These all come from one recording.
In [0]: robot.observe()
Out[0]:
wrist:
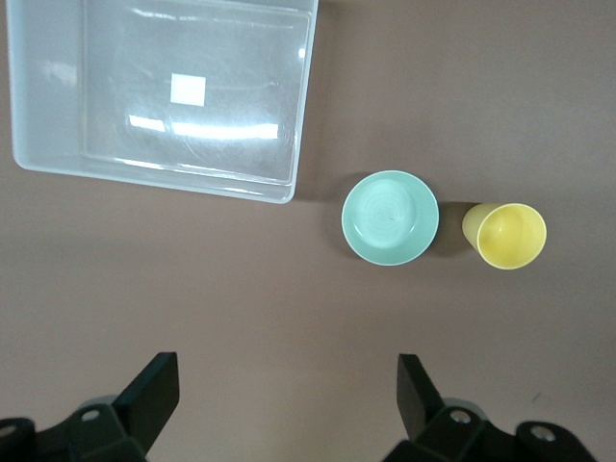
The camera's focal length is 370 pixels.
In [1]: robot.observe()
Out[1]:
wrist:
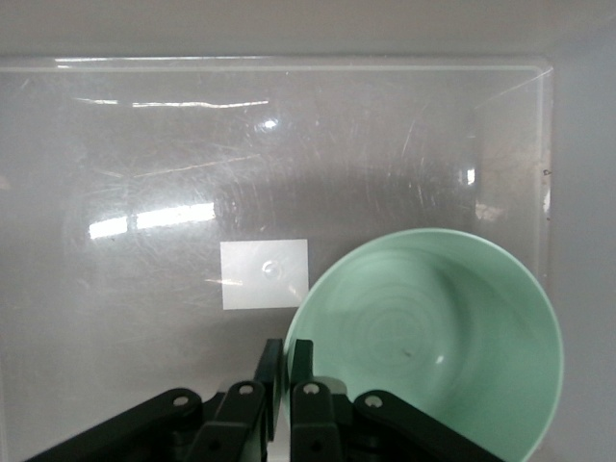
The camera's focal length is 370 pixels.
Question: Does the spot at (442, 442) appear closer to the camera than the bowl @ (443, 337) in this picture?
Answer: yes

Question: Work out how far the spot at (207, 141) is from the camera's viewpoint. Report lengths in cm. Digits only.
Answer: 18.9

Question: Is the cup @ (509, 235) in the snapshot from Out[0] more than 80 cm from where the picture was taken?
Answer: no

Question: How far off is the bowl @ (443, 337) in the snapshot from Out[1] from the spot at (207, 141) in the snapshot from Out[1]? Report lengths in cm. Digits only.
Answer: 16.3

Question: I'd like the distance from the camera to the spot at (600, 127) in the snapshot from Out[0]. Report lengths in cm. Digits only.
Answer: 46.9

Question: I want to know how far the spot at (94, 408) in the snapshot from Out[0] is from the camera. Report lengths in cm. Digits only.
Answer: 10.7

